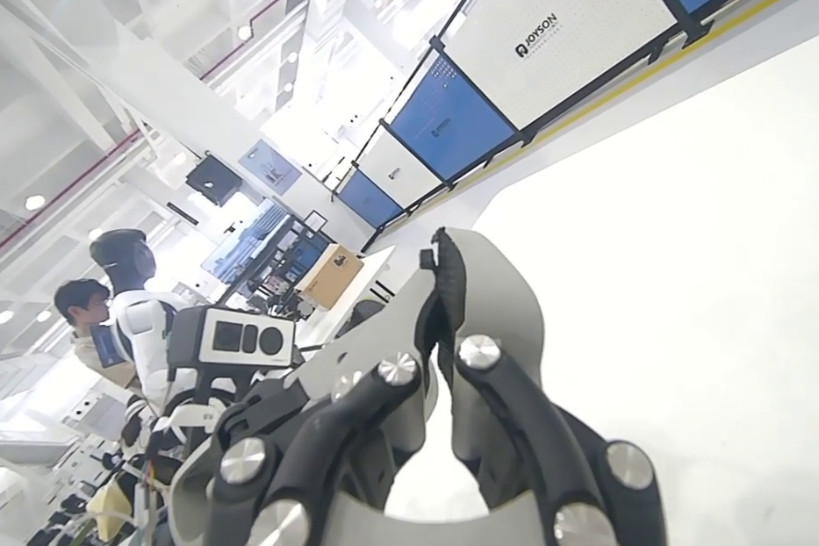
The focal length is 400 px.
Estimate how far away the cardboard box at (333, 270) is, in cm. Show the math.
Real size ≈ 26.3 cm
Edges: (311, 300), (349, 251)
Size in the image = √((349 - 311)² + (300 - 251)²) = 62 px
Depth = focal length · real size / size in the image = 400 · 26.3 / 62 = 169.7 cm
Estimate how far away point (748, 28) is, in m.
1.619
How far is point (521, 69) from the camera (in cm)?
245.7
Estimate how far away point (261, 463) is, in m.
0.069
